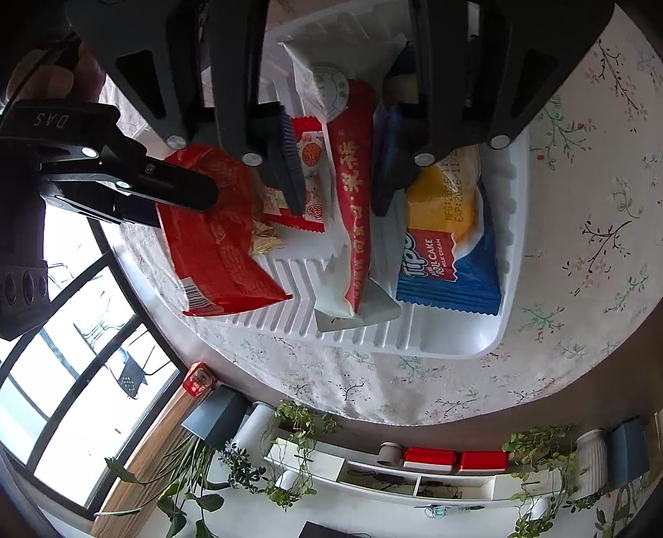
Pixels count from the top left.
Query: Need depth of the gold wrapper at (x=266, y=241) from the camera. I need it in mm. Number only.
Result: 183
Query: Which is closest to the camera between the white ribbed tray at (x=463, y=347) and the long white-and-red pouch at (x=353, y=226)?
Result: long white-and-red pouch
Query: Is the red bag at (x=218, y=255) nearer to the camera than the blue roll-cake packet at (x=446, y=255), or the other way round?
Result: blue roll-cake packet
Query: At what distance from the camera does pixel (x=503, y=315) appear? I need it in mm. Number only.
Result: 120
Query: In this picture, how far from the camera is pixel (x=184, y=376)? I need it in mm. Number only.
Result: 2205
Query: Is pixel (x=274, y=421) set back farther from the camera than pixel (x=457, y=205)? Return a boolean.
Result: true
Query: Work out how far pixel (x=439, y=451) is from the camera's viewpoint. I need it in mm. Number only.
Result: 1380
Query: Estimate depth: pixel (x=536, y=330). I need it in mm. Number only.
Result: 154
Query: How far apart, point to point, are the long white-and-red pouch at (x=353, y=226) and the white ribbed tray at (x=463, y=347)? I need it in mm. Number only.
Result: 107
